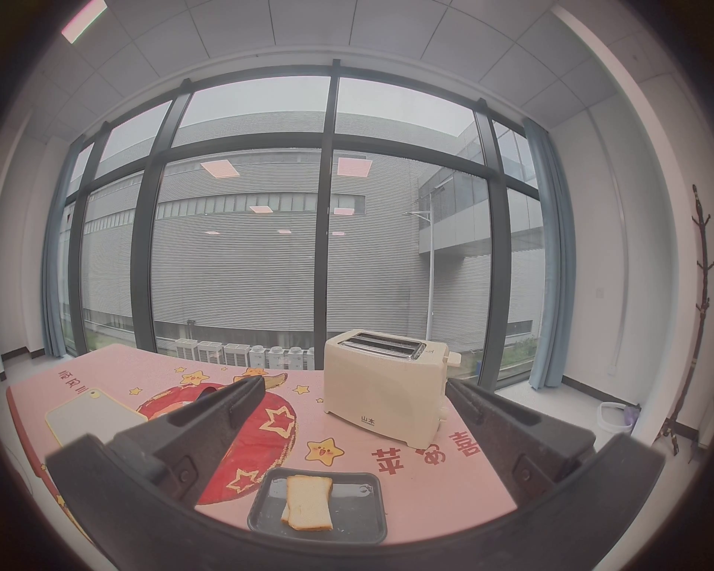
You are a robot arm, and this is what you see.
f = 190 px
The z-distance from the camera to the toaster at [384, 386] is 30 cm.
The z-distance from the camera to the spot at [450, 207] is 138 cm.
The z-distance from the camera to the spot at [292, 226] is 126 cm.
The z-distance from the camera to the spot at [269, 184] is 121 cm.
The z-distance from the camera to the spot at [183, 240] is 115 cm.
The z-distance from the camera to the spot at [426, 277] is 138 cm.
